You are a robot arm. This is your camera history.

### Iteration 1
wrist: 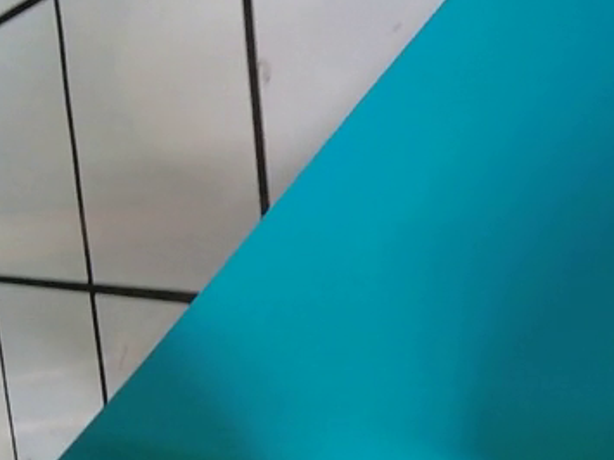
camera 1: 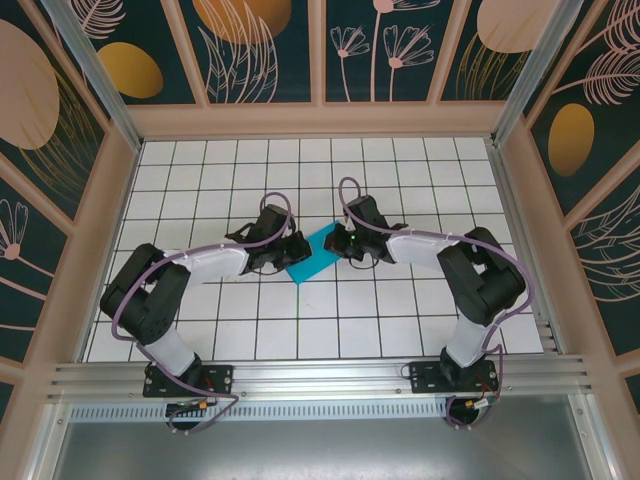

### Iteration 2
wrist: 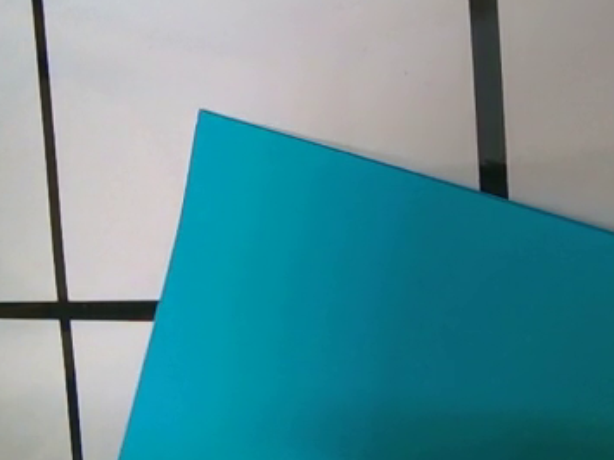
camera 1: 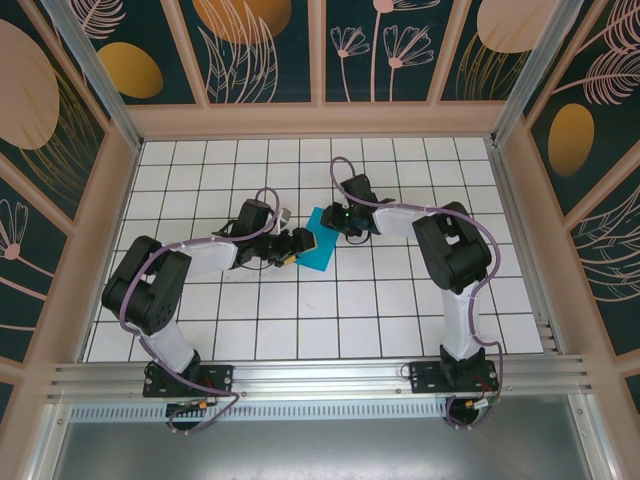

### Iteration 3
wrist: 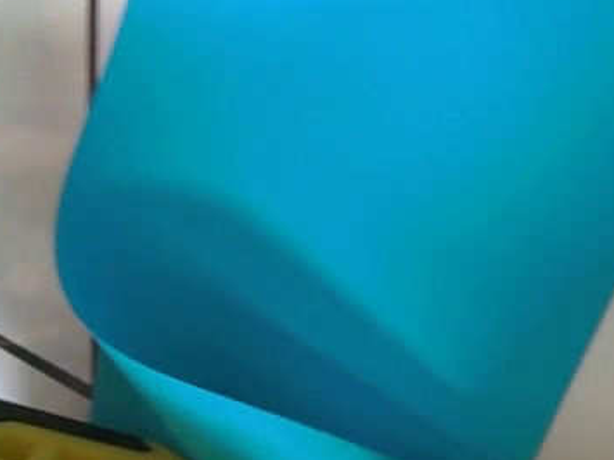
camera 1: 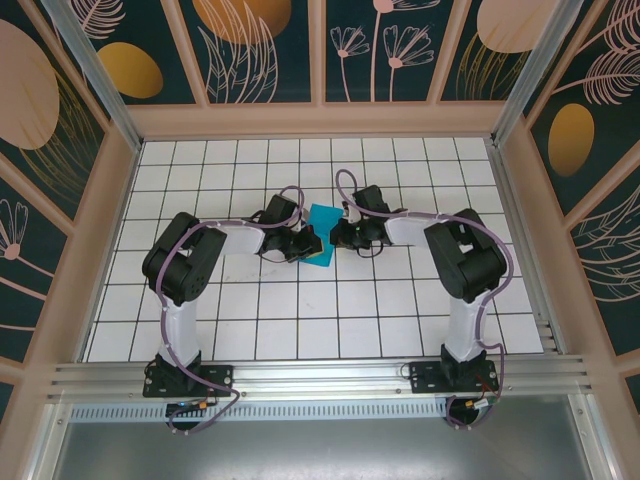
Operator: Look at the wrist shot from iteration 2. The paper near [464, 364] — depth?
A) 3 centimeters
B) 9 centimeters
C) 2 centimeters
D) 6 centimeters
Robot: B
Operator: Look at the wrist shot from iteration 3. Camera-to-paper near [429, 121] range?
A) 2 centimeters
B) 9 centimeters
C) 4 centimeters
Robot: B
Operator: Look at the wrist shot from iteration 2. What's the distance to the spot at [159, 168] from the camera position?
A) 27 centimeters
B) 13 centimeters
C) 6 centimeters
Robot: B
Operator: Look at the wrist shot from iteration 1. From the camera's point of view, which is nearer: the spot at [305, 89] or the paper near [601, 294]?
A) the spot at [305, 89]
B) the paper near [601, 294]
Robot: B
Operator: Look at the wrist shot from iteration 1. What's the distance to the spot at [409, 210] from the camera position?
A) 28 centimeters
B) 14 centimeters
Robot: B
